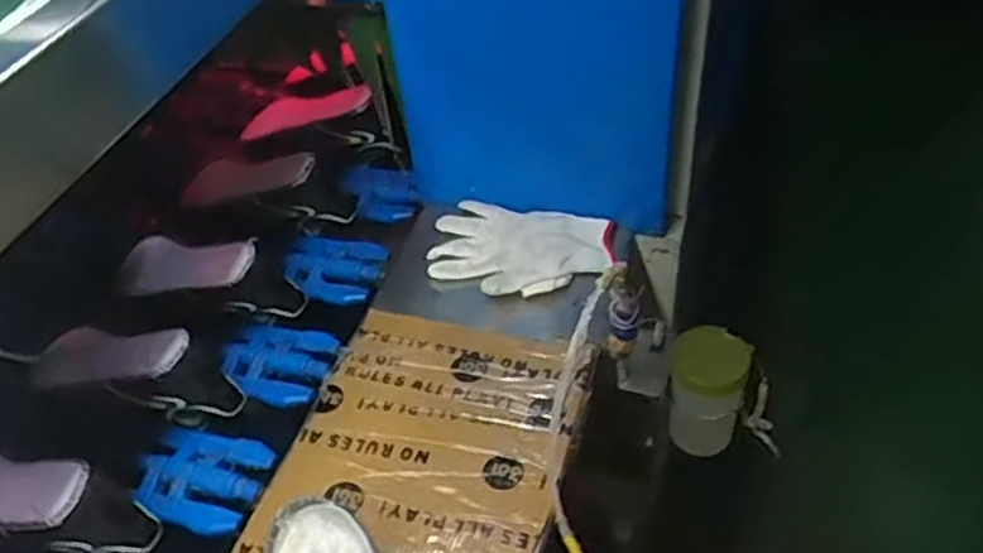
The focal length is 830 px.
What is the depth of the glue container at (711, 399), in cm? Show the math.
Opposite edges: (719, 326), (685, 453)
Actual size ≈ 13.5 cm
Apparent size = sqrt((719 - 685)^2 + (453 - 326)^2) = 131 px
Distance from the camera = focal length * actual size / apparent size = 830 * 13.5 / 131 = 85.5 cm
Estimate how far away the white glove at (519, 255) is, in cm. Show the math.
Opposite edges: (437, 244), (611, 266)
Actual size ≈ 18.2 cm
Apparent size = sqrt((611 - 437)^2 + (266 - 244)^2) = 175 px
Distance from the camera = focal length * actual size / apparent size = 830 * 18.2 / 175 = 86.3 cm
